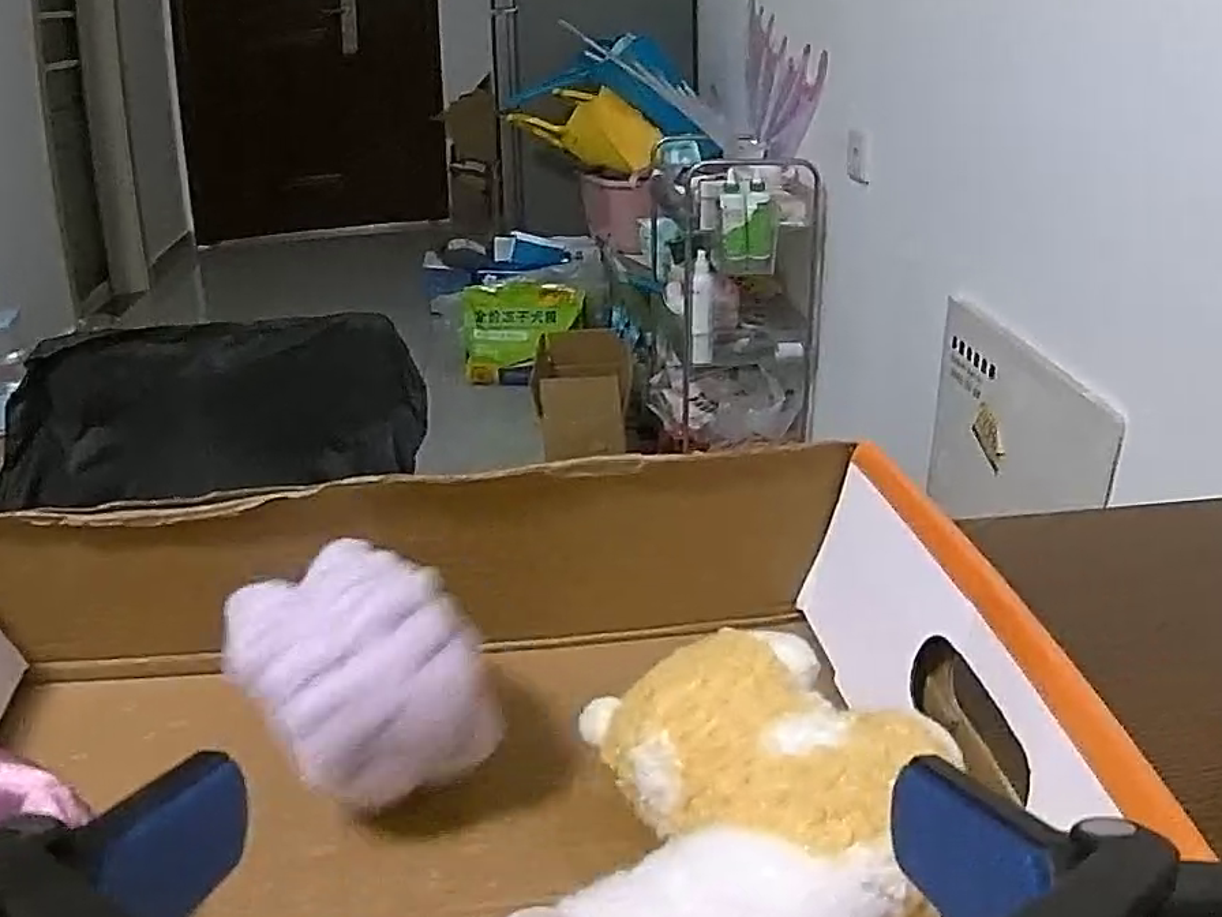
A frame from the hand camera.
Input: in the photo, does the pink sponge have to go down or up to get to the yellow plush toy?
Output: Down
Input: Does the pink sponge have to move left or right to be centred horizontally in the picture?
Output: Right
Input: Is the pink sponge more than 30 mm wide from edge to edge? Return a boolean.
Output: True
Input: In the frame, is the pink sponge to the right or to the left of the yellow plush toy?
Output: Left
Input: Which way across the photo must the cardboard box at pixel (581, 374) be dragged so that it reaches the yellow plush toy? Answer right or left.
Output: Right
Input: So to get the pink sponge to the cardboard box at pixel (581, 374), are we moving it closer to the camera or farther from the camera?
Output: Farther
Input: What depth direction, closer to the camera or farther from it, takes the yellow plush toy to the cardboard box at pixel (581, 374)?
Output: Farther
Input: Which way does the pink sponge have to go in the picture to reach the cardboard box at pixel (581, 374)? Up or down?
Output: Up
